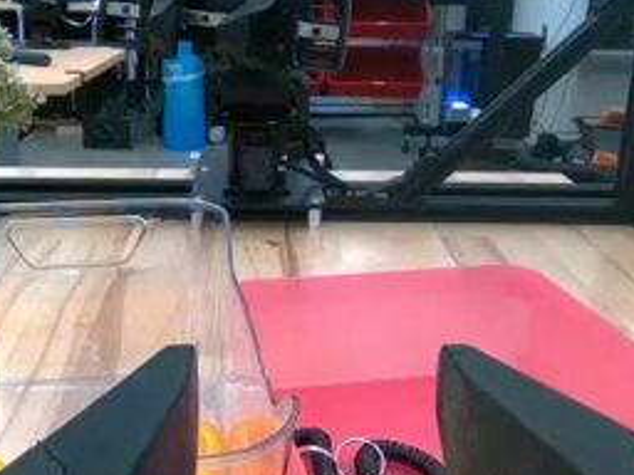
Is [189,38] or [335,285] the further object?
[189,38]

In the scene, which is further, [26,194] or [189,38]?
[26,194]

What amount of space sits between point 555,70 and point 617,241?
16.9cm

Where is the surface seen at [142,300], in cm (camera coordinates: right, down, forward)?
(-12.7, 4.6, 57.1)

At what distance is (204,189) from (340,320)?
34.4cm

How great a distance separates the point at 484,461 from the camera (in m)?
0.092

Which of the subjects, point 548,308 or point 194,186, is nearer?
point 548,308

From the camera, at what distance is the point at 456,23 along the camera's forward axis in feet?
12.185

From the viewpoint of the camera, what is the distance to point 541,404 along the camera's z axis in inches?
3.46

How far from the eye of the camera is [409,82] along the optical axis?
3634 mm

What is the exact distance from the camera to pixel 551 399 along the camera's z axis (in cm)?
9.0

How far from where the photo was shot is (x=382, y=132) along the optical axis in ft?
11.746

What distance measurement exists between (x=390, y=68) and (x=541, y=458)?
142.76 inches

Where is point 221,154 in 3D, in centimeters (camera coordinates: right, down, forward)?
(-10.1, -8.7, 83.8)

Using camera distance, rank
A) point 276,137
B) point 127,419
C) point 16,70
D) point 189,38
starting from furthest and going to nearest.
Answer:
point 276,137, point 16,70, point 189,38, point 127,419

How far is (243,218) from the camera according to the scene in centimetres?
76.1

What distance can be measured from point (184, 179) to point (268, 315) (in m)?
0.396

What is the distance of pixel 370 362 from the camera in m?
0.485

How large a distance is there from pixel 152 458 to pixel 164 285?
51.2cm

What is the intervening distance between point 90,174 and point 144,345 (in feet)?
1.158

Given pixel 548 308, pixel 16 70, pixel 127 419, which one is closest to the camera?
pixel 127 419

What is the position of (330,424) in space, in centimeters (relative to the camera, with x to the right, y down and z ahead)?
(0.7, 10.3, 44.4)

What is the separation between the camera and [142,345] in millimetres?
518
